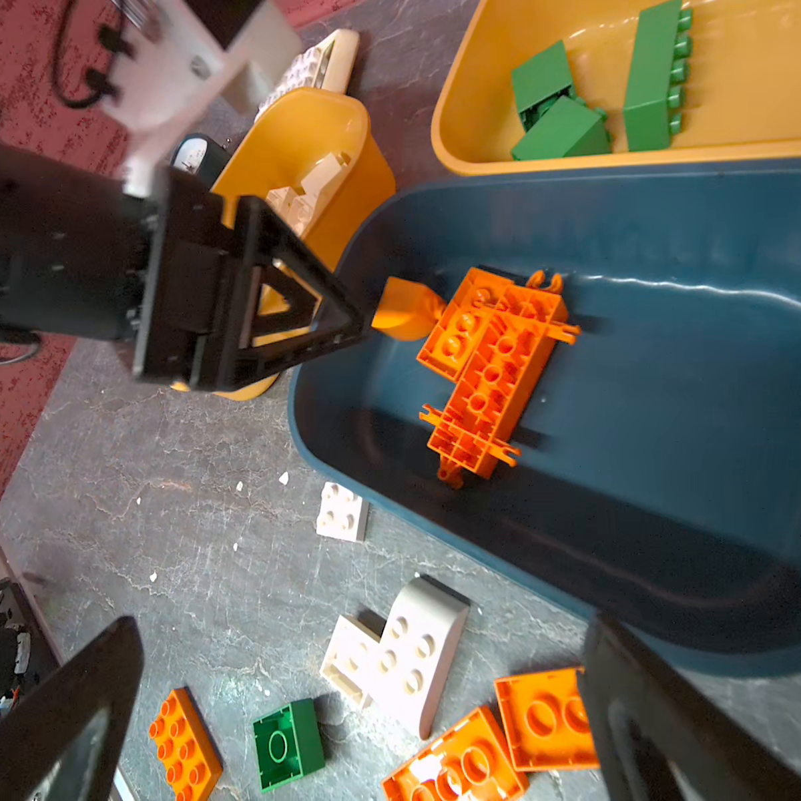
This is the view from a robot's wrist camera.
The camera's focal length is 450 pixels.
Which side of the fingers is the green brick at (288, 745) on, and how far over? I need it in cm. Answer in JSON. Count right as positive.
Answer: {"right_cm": -3.7}
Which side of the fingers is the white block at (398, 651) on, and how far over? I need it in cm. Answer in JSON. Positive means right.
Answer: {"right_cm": 2.1}
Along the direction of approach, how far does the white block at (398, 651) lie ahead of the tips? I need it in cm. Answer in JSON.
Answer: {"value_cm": 8.7}
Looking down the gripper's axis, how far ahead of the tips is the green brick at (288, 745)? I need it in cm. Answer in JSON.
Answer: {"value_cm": 7.7}
